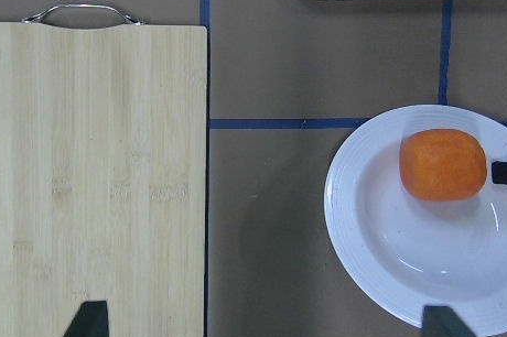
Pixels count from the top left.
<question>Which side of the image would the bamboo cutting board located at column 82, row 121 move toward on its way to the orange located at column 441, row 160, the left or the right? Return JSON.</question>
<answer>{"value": "right"}</answer>
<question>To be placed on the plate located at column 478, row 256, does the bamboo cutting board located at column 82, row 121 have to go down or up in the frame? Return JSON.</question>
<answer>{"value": "down"}</answer>
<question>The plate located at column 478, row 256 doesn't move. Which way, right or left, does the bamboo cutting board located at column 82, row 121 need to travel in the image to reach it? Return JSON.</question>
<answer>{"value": "right"}</answer>
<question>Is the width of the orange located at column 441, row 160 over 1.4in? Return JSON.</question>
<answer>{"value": true}</answer>
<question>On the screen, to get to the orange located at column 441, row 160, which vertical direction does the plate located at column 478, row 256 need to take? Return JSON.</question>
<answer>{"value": "up"}</answer>
